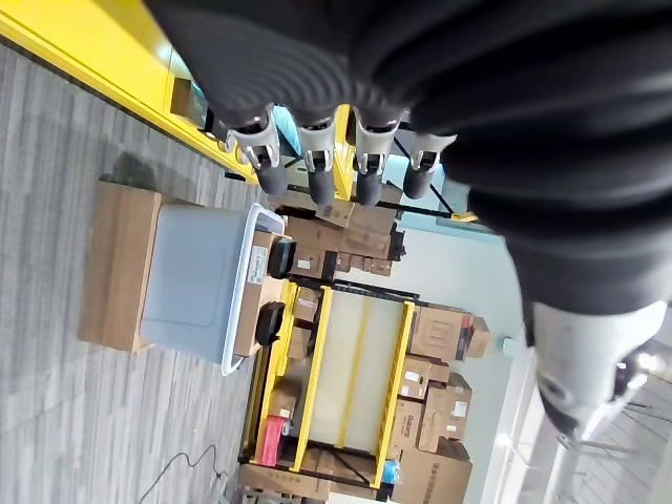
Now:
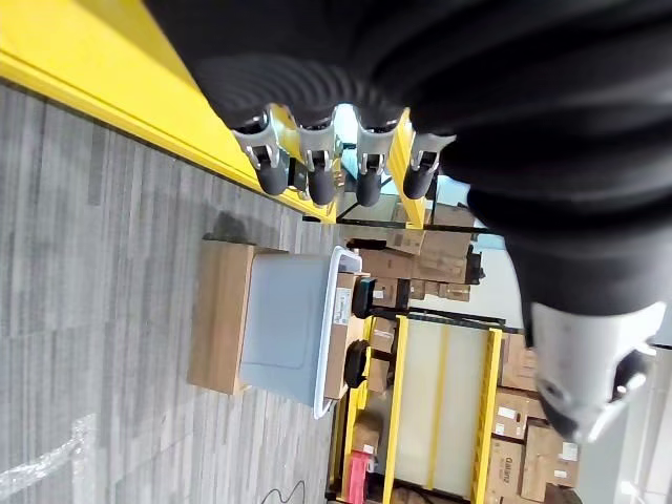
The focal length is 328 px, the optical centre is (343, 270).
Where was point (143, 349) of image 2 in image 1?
[21, 296]
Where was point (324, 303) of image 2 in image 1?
[239, 261]
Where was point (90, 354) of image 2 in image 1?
out of view
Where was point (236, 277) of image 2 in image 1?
[140, 226]
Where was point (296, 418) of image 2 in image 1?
[209, 383]
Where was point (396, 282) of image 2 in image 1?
[323, 254]
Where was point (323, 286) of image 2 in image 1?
[238, 243]
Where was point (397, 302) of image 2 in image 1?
[323, 274]
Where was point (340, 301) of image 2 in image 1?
[256, 260]
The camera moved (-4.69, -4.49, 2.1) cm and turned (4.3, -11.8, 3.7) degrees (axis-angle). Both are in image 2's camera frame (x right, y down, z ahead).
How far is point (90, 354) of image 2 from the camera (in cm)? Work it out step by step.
In image 1: out of view, so can't triangulate
Depth: about 81.0 cm
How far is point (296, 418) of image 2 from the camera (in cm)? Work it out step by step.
In image 1: (209, 383)
Lens distortion: small
With the camera's turn undone = (209, 383) rotated by (-4.3, 11.8, -3.7) degrees = (288, 410)
Parallax in x = 288 - 296 = -8 px, too small to triangulate
Depth: about 210.1 cm
